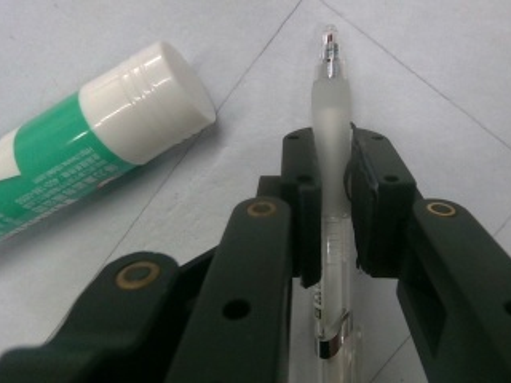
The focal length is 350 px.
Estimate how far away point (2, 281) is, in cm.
11.9
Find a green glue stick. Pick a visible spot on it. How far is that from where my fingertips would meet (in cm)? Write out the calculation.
Where the fingertips would meet: at (323, 176), depth ≈ 10.8 cm
Green glue stick: at (142, 107), depth ≈ 8.9 cm
Forward = object depth - fingertip depth = 8.9 - 10.8 = -1.9 cm
Right of the fingertips ≈ -4.7 cm
Down from the fingertips ≈ -1.7 cm
Distance = √(forward² + right² + down²) = √((-1.9)² + (-4.7)² + (-1.7)²) = 5.3 cm
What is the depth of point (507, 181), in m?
0.107
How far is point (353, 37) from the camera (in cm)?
10.7
